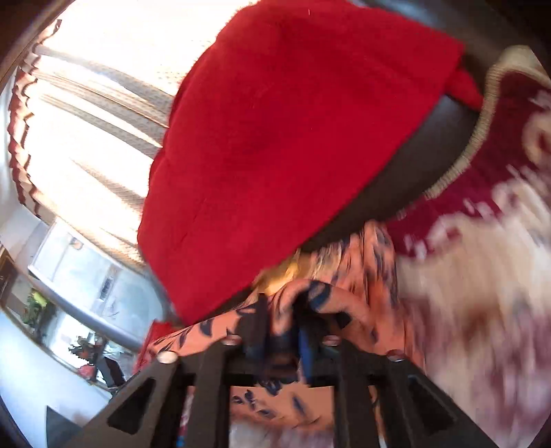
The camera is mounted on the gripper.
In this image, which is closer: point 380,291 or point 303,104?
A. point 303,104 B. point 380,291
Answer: B. point 380,291
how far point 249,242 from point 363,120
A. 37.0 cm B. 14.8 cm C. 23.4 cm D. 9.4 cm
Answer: A. 37.0 cm
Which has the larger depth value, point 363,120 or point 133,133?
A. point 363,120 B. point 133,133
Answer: B. point 133,133
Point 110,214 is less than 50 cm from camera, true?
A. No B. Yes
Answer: A. No
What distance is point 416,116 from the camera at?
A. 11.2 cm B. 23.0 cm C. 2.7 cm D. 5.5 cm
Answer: B. 23.0 cm
